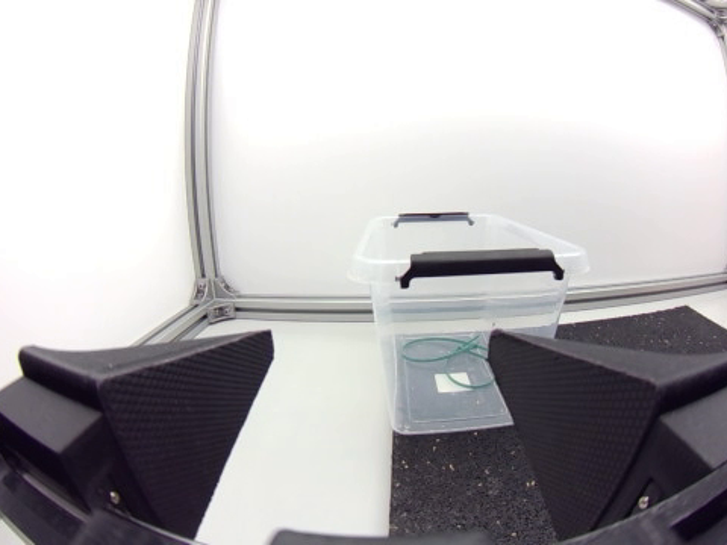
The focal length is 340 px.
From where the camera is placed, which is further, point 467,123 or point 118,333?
point 467,123

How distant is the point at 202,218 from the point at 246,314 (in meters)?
0.20

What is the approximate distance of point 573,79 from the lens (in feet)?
1.65

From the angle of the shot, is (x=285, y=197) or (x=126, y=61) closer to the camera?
(x=126, y=61)

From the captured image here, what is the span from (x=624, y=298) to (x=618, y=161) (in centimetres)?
28.6

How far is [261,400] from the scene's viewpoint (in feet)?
1.24

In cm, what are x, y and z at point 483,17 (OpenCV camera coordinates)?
(22.7, -48.4, 49.2)

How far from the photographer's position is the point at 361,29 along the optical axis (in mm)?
525

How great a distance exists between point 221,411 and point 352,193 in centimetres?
56.0

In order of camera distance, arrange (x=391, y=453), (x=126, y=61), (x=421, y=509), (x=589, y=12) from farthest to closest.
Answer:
1. (x=589, y=12)
2. (x=126, y=61)
3. (x=391, y=453)
4. (x=421, y=509)

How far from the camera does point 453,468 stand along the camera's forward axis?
25.2 cm

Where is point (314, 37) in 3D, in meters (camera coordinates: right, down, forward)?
(-0.100, -0.444, 0.537)

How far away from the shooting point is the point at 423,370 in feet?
0.91

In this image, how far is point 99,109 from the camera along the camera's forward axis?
0.33m

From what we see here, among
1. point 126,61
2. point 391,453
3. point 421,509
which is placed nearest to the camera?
point 421,509

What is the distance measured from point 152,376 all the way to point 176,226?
1.984 ft

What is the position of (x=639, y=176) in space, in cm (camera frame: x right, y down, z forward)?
(58.5, -19.3, 53.2)

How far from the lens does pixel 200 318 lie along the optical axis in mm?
594

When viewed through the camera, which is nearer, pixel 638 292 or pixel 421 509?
pixel 421 509

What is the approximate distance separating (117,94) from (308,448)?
534mm

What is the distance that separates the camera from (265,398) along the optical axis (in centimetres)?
38.3

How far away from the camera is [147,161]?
46.2 cm

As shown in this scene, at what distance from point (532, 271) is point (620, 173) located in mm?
553
